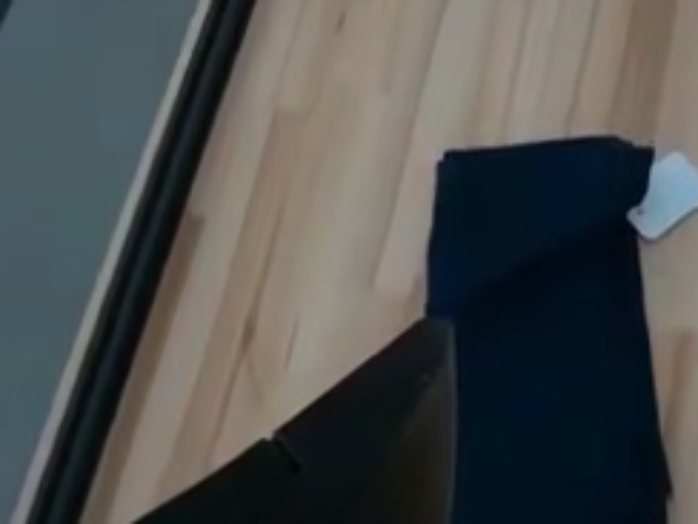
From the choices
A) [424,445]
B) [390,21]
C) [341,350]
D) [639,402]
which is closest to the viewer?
[424,445]

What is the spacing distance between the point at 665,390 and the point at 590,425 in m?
0.04

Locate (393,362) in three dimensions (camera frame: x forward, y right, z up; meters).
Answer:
(0.094, 0.005, -0.010)

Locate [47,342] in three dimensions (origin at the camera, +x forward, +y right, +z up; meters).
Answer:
(1.652, -0.486, -0.129)

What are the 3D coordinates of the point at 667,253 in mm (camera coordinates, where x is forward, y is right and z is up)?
(488, 175, 4)

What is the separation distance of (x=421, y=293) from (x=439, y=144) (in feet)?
0.30

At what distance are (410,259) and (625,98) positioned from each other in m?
0.16

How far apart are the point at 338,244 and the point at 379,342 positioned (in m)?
0.06

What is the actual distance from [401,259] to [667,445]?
7.06 inches

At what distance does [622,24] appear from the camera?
53.6 cm

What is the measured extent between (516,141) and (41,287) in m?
1.31

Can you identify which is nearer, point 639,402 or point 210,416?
point 639,402

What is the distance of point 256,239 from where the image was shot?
0.57 m

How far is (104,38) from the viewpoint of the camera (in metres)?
1.81

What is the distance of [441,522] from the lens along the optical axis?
9.6 cm

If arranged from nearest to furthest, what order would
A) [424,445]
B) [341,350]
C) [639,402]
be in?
[424,445] < [639,402] < [341,350]

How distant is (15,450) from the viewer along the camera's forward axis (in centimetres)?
161.1

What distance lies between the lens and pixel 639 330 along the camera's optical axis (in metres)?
0.48

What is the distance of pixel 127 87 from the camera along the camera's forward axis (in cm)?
175.8

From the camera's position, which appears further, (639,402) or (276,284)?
(276,284)

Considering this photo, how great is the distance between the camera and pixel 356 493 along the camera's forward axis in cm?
6.7

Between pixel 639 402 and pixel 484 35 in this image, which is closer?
pixel 639 402

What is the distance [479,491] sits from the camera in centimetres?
46.9
